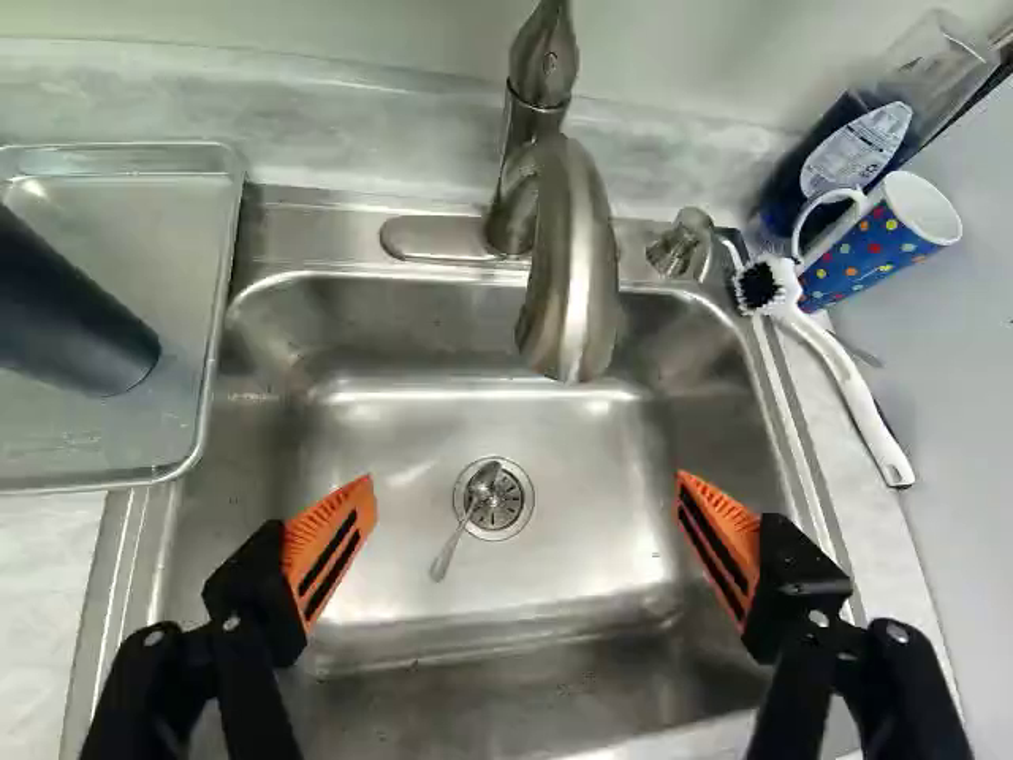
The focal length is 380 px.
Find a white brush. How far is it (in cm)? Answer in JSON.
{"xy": [768, 288], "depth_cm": 40.8}
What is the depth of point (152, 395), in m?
0.292
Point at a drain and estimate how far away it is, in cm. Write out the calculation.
Location: (497, 521)
Edges: (465, 526), (521, 470)
Size in the image = √((521 - 465)² + (526 - 470)²) = 79 px
True size ≈ 10.8 cm
Distance from the camera = focal length · true size / size in the image = 380 · 10.8 / 79 = 51.9 cm
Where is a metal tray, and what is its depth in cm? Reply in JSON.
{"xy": [143, 214], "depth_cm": 34.6}
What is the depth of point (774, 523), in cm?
12.8
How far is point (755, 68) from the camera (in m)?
0.360
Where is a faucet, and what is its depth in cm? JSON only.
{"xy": [550, 214], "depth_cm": 17.4}
